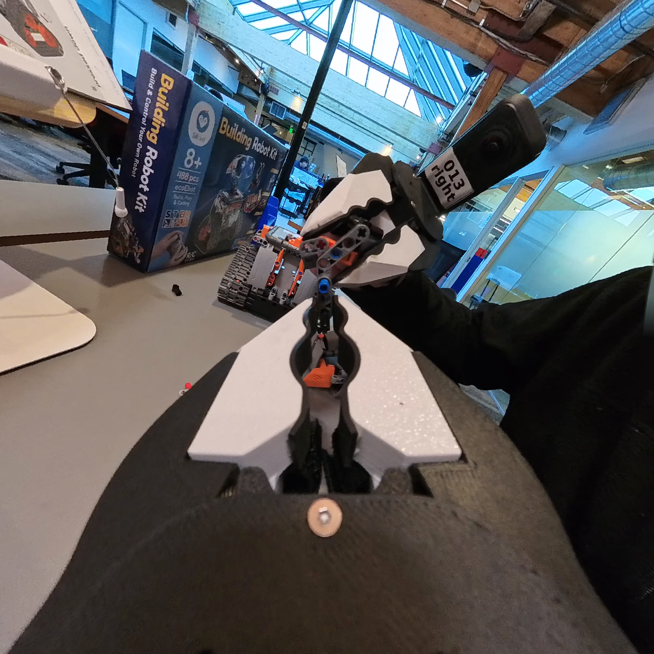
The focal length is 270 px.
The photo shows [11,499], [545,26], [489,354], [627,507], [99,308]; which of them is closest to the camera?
[11,499]

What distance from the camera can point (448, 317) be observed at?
15.18 inches

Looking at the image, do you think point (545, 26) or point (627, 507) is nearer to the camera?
point (627, 507)

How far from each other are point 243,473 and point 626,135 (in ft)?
13.982

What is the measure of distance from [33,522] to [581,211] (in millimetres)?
4729

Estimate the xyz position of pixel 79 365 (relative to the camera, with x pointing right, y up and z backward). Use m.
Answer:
(-0.195, -0.030, -0.216)

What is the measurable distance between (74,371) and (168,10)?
7.882 metres

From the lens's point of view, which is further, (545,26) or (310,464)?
(545,26)

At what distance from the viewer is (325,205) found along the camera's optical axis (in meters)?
0.156

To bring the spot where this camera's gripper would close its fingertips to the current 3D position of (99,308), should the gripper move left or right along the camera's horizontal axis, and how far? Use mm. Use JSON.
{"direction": "left", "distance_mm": 228}

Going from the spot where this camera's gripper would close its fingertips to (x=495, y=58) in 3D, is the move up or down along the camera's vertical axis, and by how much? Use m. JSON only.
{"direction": "up", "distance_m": 3.060}

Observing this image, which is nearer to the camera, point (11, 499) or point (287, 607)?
point (287, 607)

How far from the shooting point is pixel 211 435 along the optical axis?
0.068 meters

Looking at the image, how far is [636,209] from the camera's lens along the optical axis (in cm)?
284.4

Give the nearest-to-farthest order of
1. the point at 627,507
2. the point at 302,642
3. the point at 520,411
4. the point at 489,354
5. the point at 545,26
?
the point at 302,642, the point at 627,507, the point at 520,411, the point at 489,354, the point at 545,26

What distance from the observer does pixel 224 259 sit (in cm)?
52.2

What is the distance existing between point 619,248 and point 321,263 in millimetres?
4038

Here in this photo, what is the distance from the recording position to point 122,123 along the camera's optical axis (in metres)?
1.903

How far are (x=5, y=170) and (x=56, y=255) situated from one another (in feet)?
9.469

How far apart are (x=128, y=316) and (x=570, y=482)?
1.494ft

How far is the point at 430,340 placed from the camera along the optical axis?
1.289ft

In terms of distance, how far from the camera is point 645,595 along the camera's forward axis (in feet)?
0.597

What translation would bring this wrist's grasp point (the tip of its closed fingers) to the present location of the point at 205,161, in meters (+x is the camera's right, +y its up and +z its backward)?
(-0.155, 0.196, -0.200)

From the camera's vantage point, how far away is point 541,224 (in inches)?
144.33

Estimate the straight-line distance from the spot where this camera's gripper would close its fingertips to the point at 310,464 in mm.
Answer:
149

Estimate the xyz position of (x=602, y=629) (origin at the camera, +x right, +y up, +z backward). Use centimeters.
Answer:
(4.1, -4.5, -4.0)

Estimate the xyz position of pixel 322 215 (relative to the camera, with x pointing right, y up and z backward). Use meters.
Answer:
(-0.003, 0.061, -0.151)
